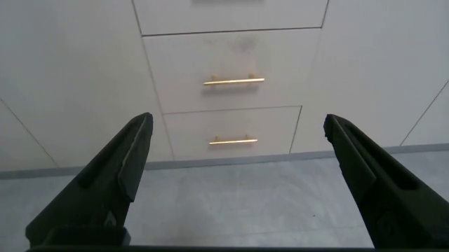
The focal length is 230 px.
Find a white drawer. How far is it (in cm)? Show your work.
Position in the image: (169, 17)
Endpoints: (138, 17), (323, 17)
Apparent size = 323 - 138 = 185 px
Physical size ≈ 40.9 cm
Distance from the camera = focal length · physical size / apparent size = 230 · 40.9 / 185 = 50.8 cm
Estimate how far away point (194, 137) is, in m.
0.76
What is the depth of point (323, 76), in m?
0.64
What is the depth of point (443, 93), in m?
0.72
